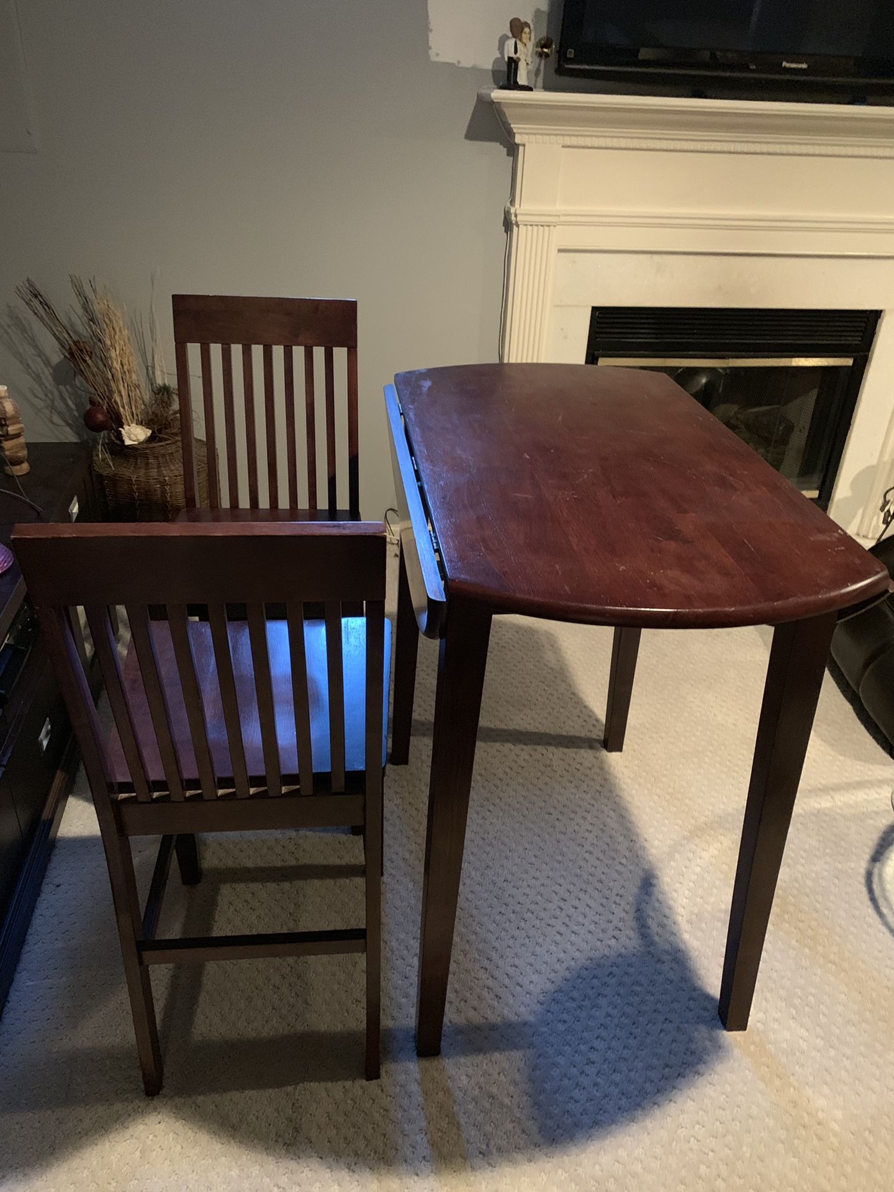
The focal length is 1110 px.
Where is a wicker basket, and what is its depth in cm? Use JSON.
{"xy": [147, 478], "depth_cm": 304.5}
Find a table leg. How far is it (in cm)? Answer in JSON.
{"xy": [448, 808], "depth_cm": 180.7}
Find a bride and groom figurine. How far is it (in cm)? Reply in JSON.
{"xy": [518, 55], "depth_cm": 298.0}
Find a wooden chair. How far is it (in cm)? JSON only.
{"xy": [223, 713], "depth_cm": 169.1}
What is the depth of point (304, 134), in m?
3.058
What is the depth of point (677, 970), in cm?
219.4
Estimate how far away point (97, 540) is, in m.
1.454
